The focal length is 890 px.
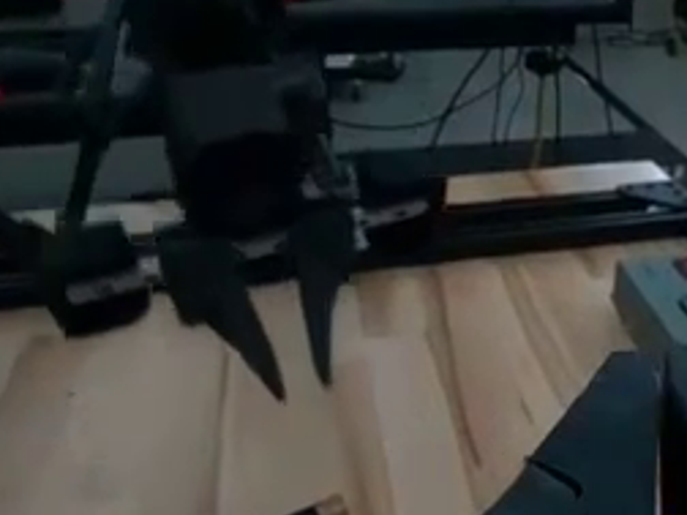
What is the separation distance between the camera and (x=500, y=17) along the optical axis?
39.49 inches

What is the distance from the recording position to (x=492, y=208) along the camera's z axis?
799 millimetres

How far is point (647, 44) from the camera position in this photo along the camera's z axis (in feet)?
14.427

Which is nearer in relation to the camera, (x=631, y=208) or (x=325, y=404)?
(x=325, y=404)

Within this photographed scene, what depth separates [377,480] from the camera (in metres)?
0.513

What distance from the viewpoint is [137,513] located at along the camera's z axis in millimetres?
514

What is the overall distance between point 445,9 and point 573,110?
2.807 meters

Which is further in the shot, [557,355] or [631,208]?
[631,208]

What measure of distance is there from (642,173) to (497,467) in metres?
0.454

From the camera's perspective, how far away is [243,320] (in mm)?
414

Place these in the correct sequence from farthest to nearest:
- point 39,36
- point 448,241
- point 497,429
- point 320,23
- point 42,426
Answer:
point 39,36, point 320,23, point 448,241, point 42,426, point 497,429

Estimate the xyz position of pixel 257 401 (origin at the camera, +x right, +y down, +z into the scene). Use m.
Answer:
(-0.051, 0.092, 0.594)

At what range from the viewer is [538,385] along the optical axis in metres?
0.574

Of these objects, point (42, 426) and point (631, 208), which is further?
point (631, 208)

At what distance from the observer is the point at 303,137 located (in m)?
0.415

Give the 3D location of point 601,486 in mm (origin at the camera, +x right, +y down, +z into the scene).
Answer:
(20, 18, 67)

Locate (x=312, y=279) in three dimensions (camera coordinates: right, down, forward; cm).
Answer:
(-1.2, 1.0, 42.0)

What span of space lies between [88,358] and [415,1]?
0.564 m

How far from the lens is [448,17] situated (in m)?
0.996

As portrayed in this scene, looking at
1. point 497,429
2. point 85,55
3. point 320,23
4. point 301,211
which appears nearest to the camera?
point 301,211

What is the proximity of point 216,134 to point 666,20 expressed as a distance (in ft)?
15.305

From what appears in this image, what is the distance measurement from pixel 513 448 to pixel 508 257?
250mm

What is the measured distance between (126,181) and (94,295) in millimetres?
604
